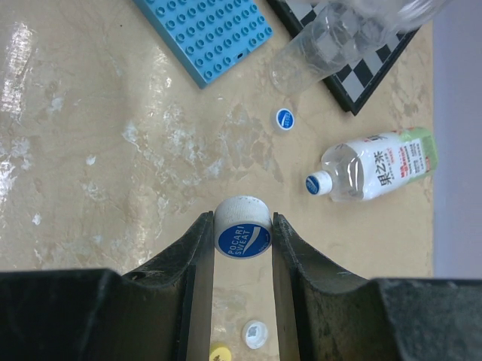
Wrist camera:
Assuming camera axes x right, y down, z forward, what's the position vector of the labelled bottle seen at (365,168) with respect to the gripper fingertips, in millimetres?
(151, -38, 224)

